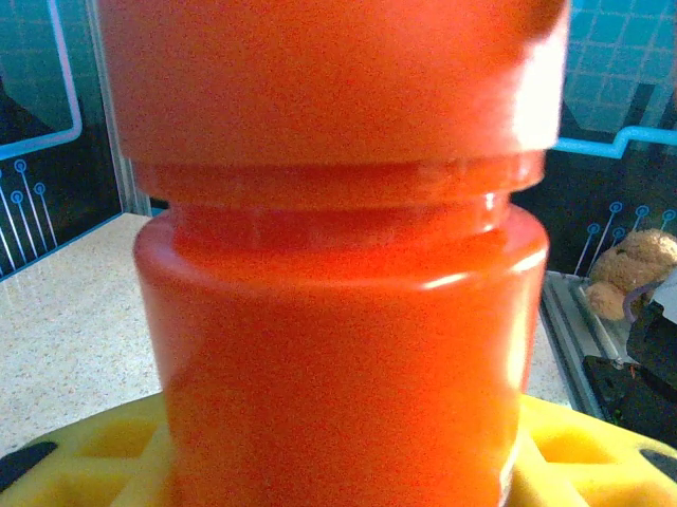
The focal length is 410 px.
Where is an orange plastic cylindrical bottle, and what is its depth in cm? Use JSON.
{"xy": [342, 264], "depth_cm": 4.4}
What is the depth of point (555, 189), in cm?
61.3
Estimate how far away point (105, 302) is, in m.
0.51
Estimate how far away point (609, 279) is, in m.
0.56
